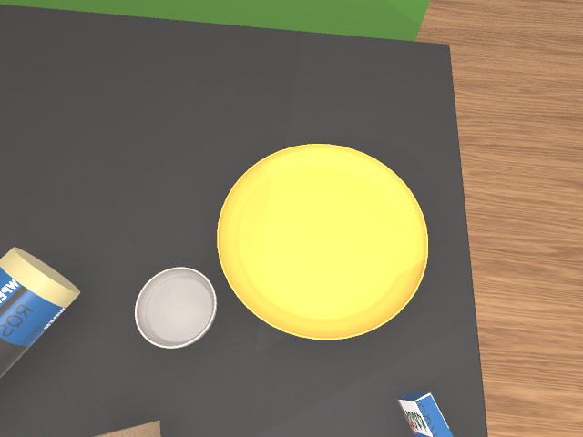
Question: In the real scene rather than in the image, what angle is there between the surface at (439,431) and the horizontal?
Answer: 0 deg.

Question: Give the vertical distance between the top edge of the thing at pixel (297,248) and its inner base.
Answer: 0.015 m.

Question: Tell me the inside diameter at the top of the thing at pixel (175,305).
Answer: 0.068 m.

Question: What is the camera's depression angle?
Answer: 65 deg.

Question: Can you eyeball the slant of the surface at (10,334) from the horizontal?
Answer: 61 deg.

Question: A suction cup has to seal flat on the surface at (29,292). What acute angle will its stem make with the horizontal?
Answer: 51 deg.

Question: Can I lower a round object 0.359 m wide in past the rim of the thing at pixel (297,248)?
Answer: No.

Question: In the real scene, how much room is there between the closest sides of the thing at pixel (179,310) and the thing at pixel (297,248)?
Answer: 0.014 m.

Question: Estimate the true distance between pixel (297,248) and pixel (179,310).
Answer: 0.124 m.

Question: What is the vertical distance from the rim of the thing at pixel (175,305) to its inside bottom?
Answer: 0.016 m.

